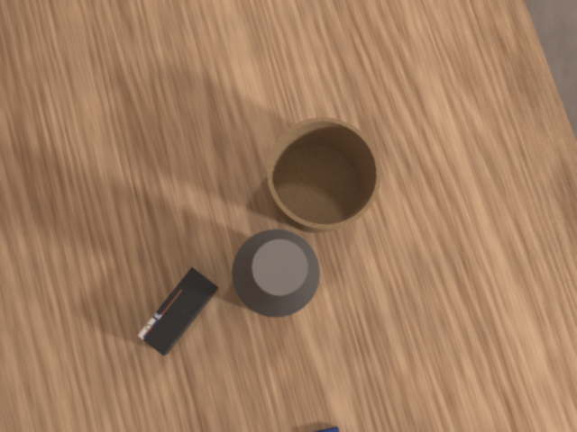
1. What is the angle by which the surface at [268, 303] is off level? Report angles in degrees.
66
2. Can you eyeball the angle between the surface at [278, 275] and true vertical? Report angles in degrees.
90
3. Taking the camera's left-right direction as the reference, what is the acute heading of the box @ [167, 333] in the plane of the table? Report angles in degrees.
53
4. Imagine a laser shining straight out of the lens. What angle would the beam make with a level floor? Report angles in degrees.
80
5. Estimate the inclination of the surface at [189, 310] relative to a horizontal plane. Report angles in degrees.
0
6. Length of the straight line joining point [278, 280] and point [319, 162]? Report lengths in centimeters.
20
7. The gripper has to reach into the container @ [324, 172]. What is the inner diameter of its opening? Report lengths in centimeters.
8
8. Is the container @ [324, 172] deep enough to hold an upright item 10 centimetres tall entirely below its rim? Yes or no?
no
